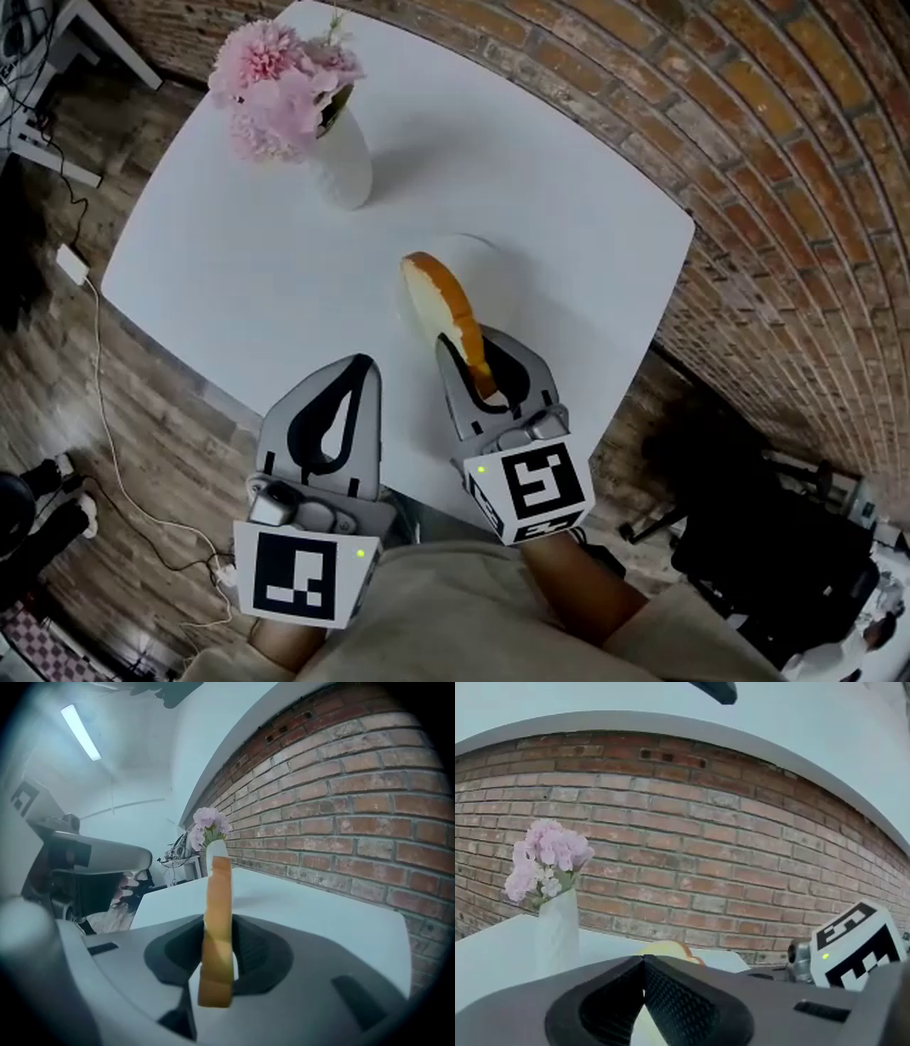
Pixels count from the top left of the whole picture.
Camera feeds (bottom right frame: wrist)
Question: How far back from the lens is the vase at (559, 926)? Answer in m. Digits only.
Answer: 0.196

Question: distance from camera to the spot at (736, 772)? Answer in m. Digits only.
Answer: 0.579

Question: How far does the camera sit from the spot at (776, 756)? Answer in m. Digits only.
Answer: 0.510

